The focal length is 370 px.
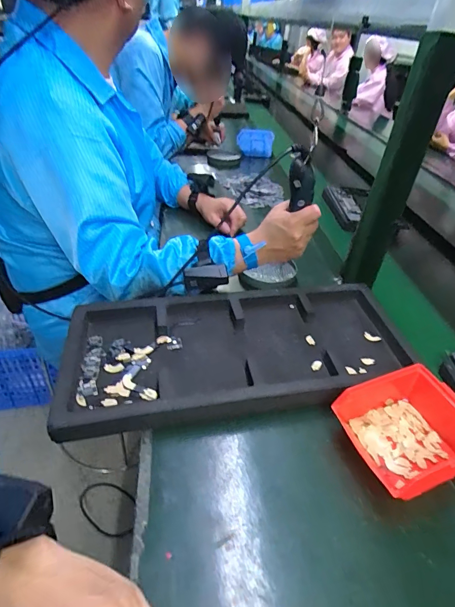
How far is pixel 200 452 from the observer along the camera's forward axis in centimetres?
43.0

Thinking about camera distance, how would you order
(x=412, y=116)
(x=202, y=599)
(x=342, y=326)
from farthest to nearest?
(x=342, y=326)
(x=412, y=116)
(x=202, y=599)

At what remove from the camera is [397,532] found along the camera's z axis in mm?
366

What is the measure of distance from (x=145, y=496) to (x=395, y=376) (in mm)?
319

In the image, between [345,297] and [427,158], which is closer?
[345,297]

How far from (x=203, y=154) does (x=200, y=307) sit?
0.925m

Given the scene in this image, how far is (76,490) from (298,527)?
0.939 metres

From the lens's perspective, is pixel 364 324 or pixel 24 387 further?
pixel 24 387

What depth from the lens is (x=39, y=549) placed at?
0.994 feet

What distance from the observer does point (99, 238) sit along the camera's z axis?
59.2cm

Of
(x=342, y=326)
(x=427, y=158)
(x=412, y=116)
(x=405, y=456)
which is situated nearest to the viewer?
(x=405, y=456)

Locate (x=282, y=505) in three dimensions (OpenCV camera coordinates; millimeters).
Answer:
(59, 214, 388)

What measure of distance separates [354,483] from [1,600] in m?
0.332

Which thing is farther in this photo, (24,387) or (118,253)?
(24,387)

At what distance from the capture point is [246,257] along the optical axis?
0.618 m

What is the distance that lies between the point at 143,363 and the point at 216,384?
114 millimetres

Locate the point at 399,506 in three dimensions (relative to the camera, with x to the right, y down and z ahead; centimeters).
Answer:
(18.6, 21.9, 38.6)

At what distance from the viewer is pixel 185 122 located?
1.231 m

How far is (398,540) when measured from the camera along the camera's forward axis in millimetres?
360

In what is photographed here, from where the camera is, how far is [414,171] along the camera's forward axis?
532mm

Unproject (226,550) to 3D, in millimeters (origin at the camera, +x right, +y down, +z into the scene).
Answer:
(0, 235, 351)

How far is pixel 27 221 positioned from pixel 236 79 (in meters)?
0.933

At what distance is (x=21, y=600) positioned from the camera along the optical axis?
28.0cm
